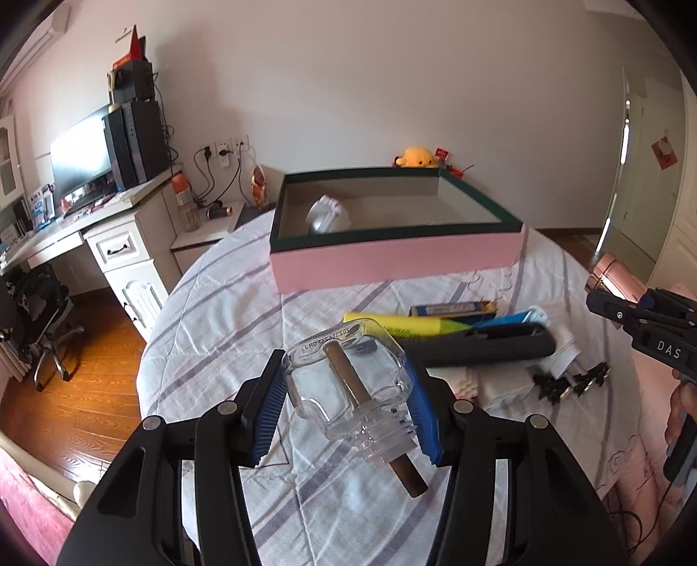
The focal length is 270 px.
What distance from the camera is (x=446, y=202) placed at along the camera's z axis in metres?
0.43

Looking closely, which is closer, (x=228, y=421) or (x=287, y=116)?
(x=228, y=421)

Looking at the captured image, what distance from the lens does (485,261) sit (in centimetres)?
27.5

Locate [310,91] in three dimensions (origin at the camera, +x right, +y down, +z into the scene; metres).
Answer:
(-0.153, -0.929, 1.027)

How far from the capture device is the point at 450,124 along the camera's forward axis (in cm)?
122.1

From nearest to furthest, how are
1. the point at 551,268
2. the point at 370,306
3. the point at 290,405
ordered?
the point at 290,405, the point at 370,306, the point at 551,268

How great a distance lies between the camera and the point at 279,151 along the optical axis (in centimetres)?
118.8

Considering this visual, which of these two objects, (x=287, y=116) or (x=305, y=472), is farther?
(x=287, y=116)

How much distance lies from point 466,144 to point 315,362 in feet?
5.42

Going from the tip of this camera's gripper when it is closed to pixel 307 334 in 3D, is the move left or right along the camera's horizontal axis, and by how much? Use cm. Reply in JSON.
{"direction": "left", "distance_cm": 2.9}

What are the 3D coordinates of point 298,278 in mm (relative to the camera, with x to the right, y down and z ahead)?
(-42, -8, 257)

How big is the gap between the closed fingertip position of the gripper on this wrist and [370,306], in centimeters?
11.7

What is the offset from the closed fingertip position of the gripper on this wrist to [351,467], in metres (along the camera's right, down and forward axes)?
(0.005, 0.071, 0.001)

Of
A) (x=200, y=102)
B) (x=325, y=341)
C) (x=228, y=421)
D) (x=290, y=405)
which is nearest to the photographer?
(x=228, y=421)

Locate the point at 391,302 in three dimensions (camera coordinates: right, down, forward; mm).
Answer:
(45, 15, 246)

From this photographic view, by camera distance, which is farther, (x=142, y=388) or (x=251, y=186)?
(x=251, y=186)

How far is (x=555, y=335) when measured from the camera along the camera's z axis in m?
0.15

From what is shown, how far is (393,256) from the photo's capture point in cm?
25.6

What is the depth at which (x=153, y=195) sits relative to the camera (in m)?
0.84

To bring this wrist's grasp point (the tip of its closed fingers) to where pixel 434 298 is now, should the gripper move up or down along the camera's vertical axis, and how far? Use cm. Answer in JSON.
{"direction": "up", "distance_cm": 2.3}

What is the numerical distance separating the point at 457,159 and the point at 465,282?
1.43 metres

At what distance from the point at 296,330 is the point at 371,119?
130.2cm

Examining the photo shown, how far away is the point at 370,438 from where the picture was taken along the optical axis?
3.46 inches

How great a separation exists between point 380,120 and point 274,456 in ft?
4.68

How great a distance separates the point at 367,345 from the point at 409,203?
0.36 m

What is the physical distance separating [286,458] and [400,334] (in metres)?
0.12

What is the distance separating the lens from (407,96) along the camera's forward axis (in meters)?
1.10
